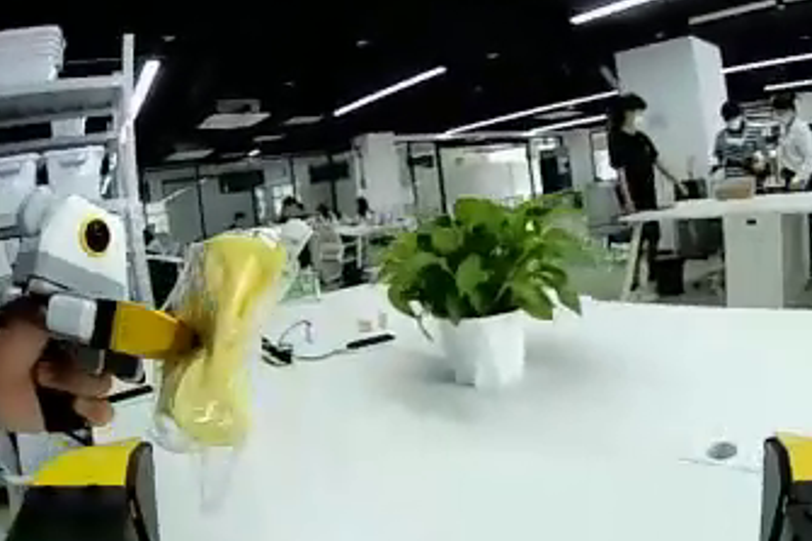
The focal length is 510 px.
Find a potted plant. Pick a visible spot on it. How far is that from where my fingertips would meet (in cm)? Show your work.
Where the fingertips would meet: at (501, 433), depth ≈ 12.8 cm
Potted plant: at (481, 268), depth ≈ 80.8 cm
Forward = object depth − fingertip depth = 80.8 − 12.8 = 68.0 cm
Right of the fingertips ≈ 2.3 cm
Down from the fingertips ≈ 1.3 cm
Total distance = √(forward² + right² + down²) = √(68.0² + 2.3² + 1.3²) = 68.1 cm
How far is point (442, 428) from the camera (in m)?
0.716
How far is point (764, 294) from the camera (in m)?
2.796
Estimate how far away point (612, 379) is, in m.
0.808
